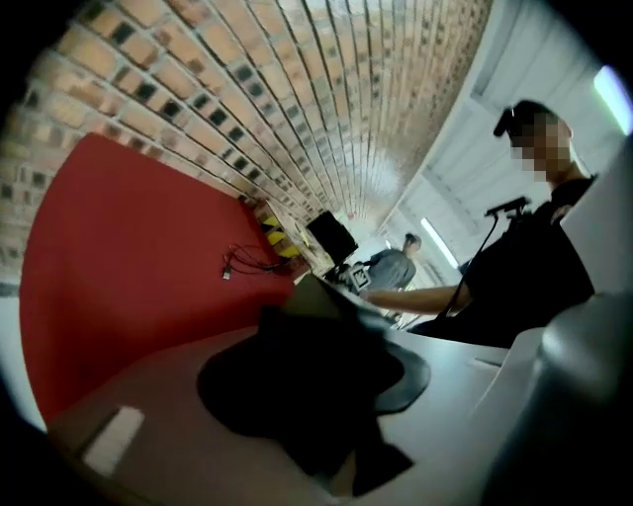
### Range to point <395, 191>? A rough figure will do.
2.00 m

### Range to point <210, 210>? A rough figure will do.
0.37 m

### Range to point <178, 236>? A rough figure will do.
0.23 m

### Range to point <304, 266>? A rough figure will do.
0.57 m

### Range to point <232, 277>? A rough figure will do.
0.30 m

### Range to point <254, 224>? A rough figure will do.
0.58 m

